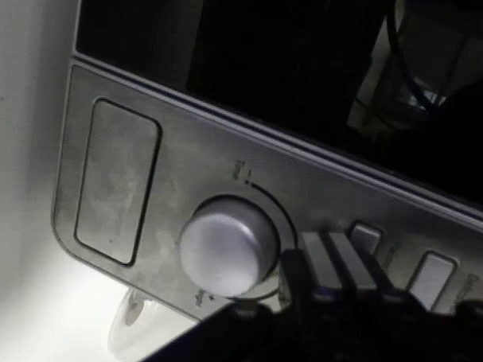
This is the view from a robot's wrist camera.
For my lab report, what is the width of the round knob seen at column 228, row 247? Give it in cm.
3.1 centimeters
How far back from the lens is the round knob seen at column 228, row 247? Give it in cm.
18.5 centimeters
